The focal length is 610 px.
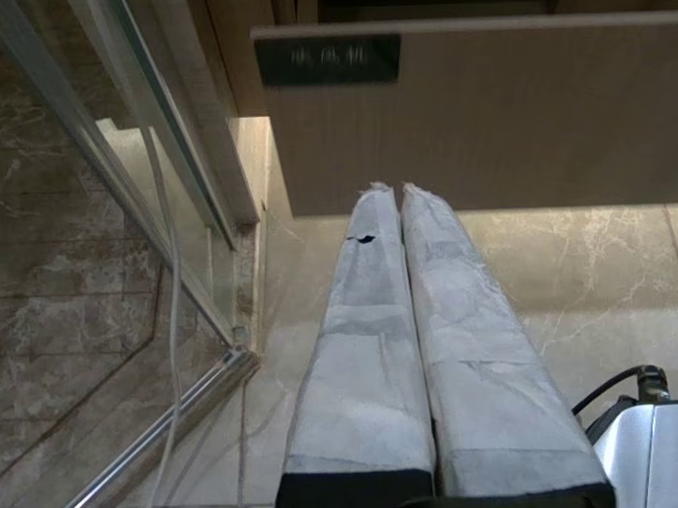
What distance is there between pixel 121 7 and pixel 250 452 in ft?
1.53

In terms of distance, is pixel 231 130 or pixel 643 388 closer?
pixel 643 388

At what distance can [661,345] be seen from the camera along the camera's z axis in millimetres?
705

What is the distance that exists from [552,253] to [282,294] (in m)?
0.34

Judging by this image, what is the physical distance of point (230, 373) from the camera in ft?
2.22

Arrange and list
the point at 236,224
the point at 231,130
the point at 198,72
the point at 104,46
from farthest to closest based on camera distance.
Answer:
the point at 236,224, the point at 231,130, the point at 198,72, the point at 104,46

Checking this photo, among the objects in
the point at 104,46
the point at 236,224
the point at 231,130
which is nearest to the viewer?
the point at 104,46

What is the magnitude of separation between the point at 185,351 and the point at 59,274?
0.636 ft

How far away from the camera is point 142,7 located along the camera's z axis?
0.43 meters

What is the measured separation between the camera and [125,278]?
74.4cm

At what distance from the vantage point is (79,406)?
2.189 ft

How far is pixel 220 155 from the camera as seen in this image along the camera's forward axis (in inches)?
24.56

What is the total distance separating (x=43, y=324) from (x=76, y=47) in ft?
1.54

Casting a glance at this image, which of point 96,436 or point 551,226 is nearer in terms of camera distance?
point 96,436

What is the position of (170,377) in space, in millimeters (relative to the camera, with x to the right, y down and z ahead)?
(-188, 137, 681)

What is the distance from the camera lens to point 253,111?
63.6 centimetres

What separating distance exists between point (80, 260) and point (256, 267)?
0.22m

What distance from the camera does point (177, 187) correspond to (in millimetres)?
535

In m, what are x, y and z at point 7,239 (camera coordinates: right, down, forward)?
(-0.415, -0.019, 0.758)

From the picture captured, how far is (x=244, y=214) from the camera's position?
2.390 feet

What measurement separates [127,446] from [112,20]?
443 mm

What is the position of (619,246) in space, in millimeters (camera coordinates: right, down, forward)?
(350, -11, 760)
